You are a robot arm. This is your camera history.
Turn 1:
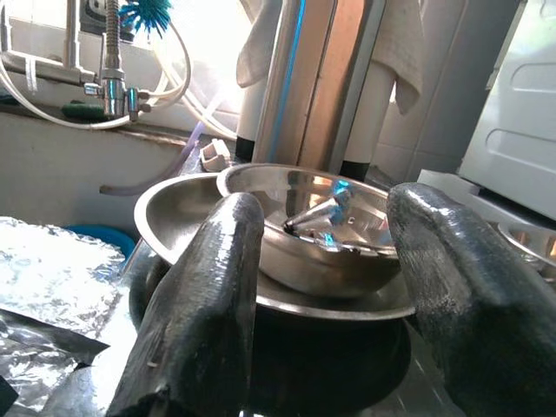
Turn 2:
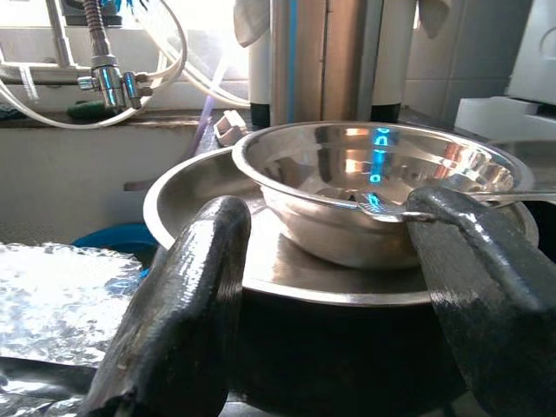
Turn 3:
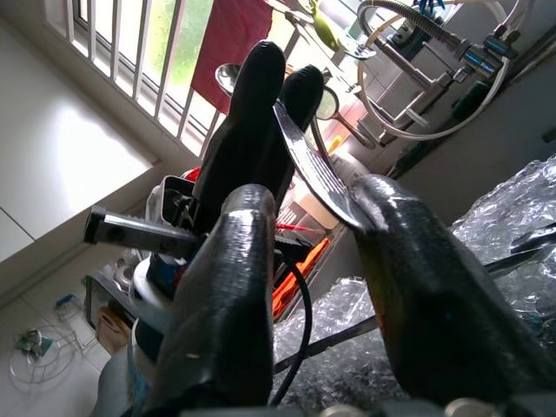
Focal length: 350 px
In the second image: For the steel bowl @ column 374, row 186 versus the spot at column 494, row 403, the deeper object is the steel bowl @ column 374, row 186.
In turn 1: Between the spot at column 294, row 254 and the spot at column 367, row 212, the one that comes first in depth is the spot at column 294, row 254.
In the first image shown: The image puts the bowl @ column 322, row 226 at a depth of 24 centimeters.
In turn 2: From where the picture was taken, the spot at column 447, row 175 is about 18 centimeters away.
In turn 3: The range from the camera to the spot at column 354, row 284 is 31 centimeters.
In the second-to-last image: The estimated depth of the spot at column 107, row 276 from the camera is 14 centimeters.
